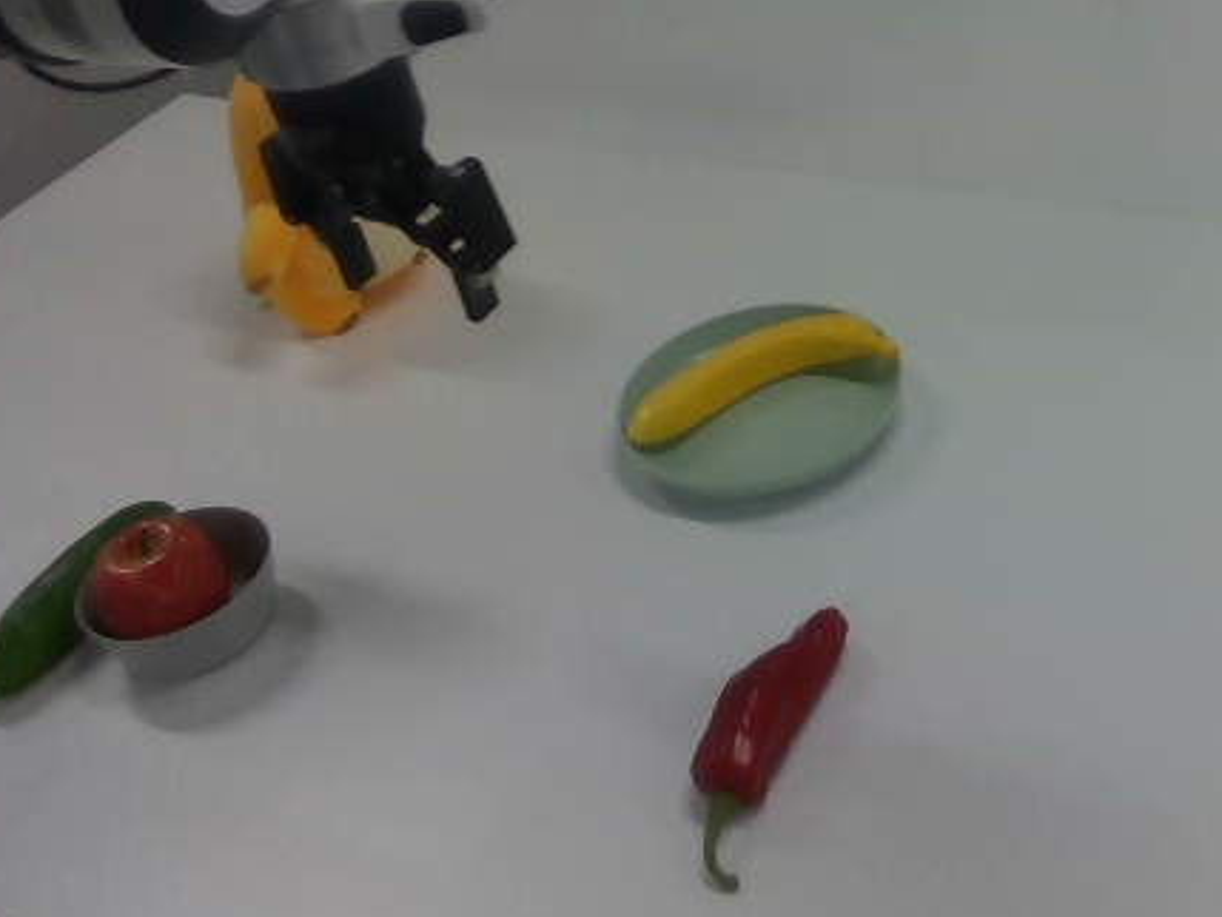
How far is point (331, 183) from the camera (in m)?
0.94
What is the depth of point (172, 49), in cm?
75.8
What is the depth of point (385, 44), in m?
0.88
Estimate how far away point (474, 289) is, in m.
0.97
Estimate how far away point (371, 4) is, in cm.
86.1
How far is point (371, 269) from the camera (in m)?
1.03
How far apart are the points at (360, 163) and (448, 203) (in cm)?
4.9
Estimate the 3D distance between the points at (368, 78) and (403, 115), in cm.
2.8
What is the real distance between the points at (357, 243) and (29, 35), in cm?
27.1
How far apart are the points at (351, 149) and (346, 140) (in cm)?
0.6
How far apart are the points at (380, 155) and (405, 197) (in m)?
0.03
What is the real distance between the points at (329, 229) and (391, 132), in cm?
11.0
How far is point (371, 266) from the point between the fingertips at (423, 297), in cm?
4.5
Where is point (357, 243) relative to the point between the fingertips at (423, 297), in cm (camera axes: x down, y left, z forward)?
-3.2, 4.0, 0.6
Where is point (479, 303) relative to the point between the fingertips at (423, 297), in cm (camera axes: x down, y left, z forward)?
0.3, -4.2, -3.7
